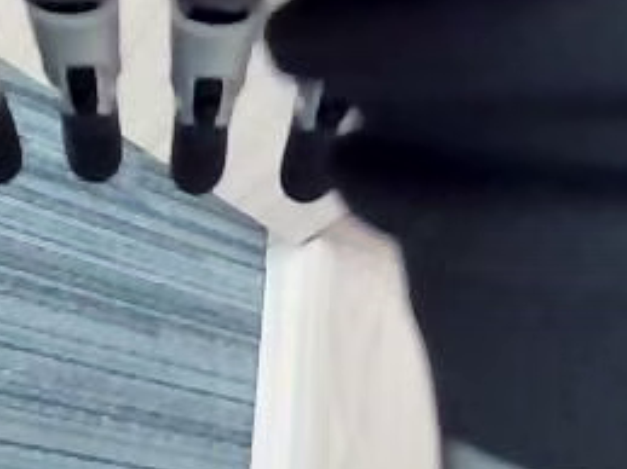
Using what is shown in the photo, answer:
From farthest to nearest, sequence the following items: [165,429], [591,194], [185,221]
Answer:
[185,221], [165,429], [591,194]

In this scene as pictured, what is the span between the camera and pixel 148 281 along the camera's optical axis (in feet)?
1.726

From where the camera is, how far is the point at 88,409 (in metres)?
0.462

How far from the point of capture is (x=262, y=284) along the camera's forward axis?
0.585 metres

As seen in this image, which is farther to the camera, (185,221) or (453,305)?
(185,221)

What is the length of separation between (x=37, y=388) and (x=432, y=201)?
448 mm

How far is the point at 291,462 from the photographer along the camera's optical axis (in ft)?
1.594

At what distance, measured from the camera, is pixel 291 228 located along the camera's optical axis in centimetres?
53.8

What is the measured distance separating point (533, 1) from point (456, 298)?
0.78 inches

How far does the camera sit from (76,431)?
0.452 m

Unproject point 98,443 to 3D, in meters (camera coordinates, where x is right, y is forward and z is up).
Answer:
(-0.142, 0.458, -0.137)

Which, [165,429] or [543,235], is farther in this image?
[165,429]

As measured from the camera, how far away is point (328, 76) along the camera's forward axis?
0.191 ft

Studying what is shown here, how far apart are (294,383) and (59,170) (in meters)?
0.227

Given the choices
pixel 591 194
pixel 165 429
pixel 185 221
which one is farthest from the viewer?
pixel 185 221

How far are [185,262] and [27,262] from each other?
121 mm

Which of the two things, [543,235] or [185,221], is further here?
[185,221]

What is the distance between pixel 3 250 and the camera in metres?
0.469

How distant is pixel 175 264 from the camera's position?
21.44 inches

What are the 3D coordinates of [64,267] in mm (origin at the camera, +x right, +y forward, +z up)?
(-172, 490, -21)

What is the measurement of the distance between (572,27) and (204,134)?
96 millimetres

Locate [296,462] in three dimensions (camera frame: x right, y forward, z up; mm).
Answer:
(-11, 481, -152)
